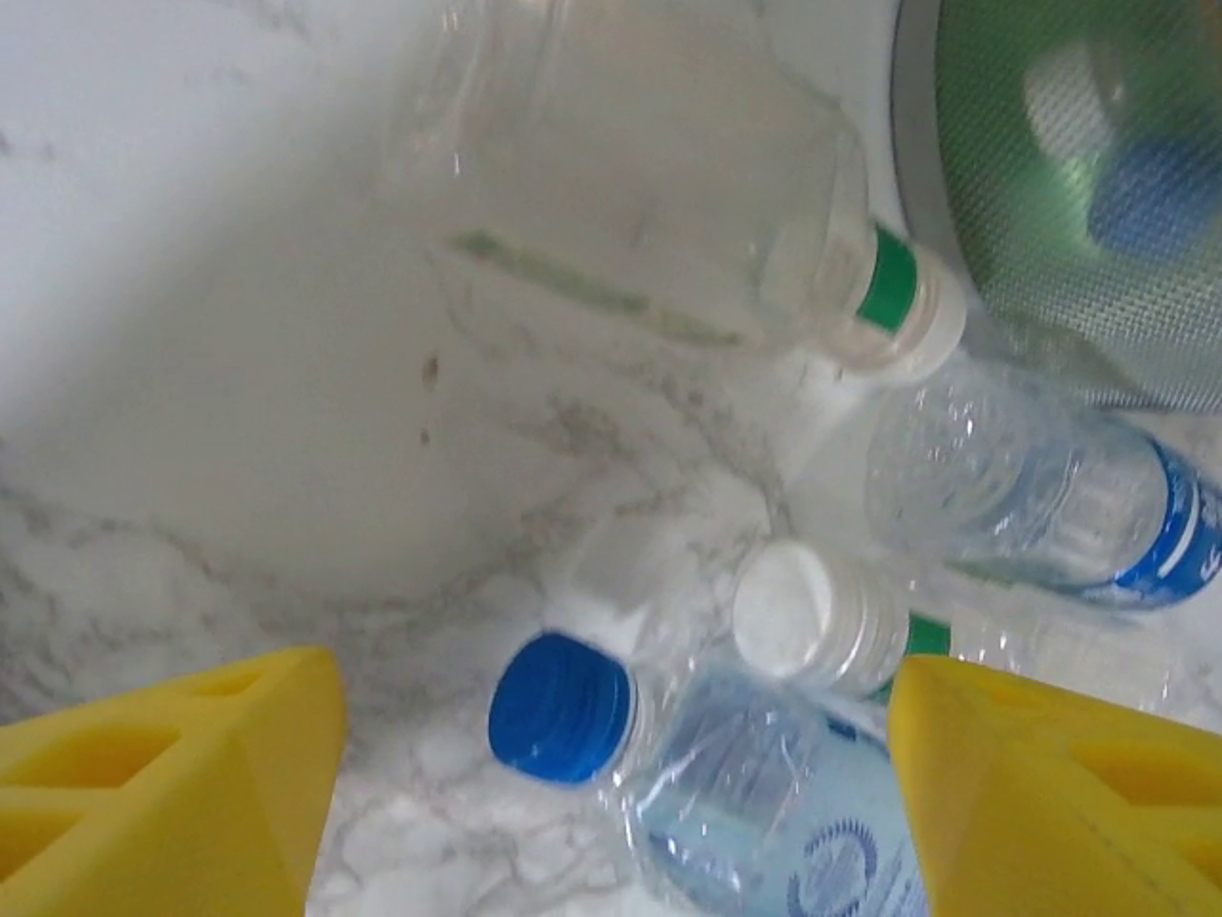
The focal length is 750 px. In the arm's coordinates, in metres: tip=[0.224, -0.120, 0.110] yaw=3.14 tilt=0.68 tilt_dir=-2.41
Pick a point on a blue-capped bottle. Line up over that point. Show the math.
Blue-capped bottle: pixel (753, 793)
Spot straight below the gripper: (405, 547)
Error right in the picture ≈ 0.074 m
Error up in the picture ≈ -0.062 m
Picture right, in the arm's axes = (cos(yaw), sin(yaw)) = (cos(3.14), sin(3.14)) = (-1.000, 0.002)
Picture up, in the arm's axes = (-sin(yaw), cos(yaw)) = (-0.002, -1.000)
Move = error right × picture right + error up × picture up = 0.074 × (-1.000, 0.002) + (-0.062) × (-0.002, -1.000) = (-0.074, 0.062) m
Target = tip + move = (0.224, -0.120) + (-0.074, 0.062) = (0.150, -0.058) m
Length of the move = √((-0.074)² + 0.062²) = 0.097 m
Lined up to begin with (within 0.02 m)? 0.097 ≥ 0.02, so no
